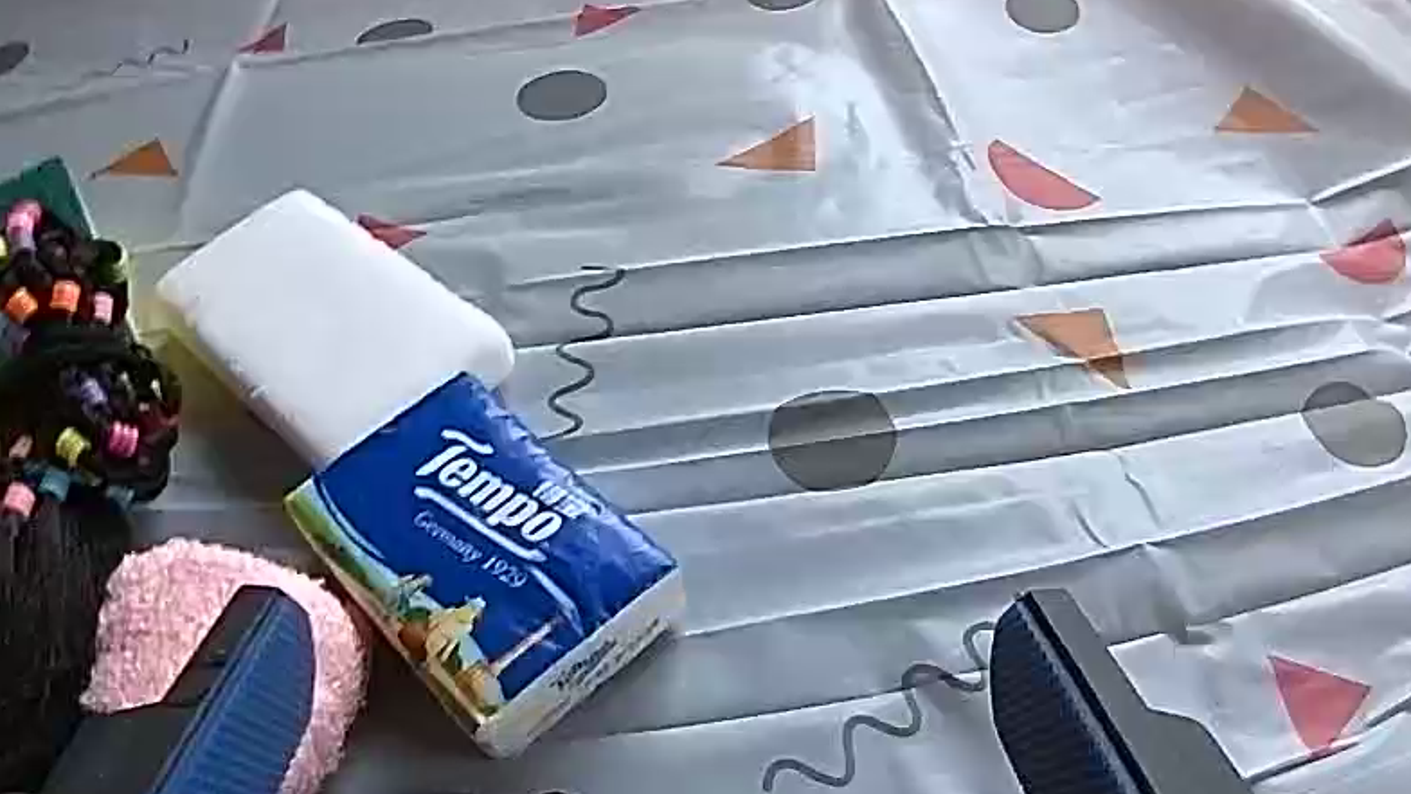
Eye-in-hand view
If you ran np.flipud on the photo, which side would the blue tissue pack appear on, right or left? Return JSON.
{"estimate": "left"}
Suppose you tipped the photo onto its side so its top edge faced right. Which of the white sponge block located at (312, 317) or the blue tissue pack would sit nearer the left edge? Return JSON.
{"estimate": "the blue tissue pack"}
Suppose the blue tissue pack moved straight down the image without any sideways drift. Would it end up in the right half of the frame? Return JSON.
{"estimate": "no"}
